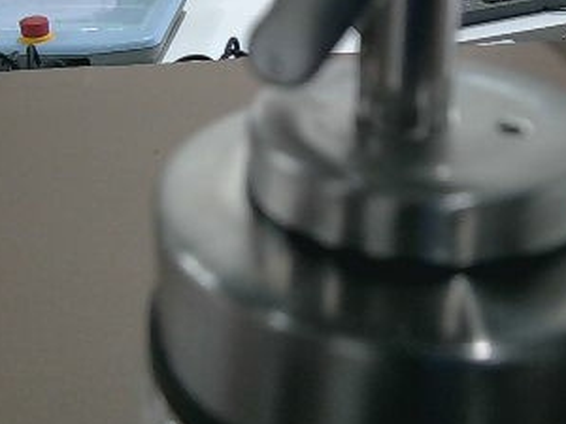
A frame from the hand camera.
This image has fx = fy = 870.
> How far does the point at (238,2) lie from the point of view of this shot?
104.1 cm.
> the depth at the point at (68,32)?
89.2 cm.
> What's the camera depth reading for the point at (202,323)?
17.2 cm.
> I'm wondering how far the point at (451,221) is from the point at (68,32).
79.6 cm.
